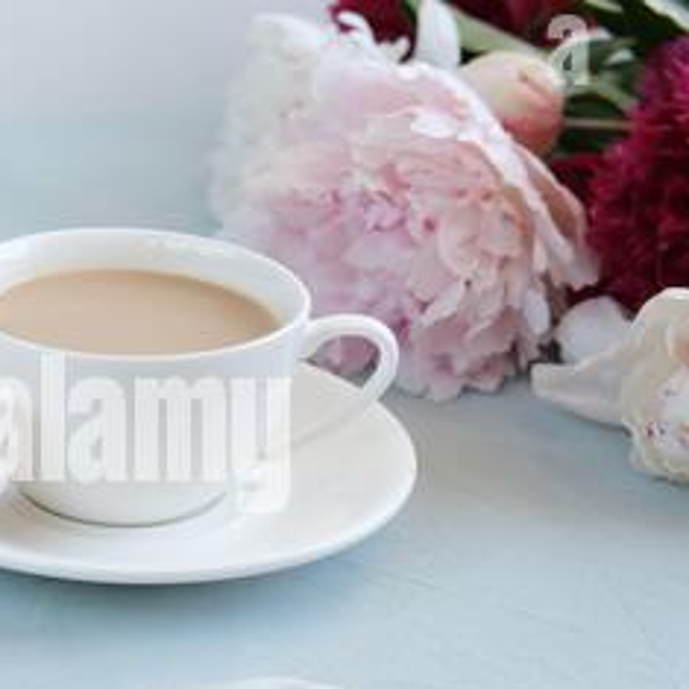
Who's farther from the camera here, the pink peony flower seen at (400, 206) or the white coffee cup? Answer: pink peony flower
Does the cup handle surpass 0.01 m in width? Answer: yes
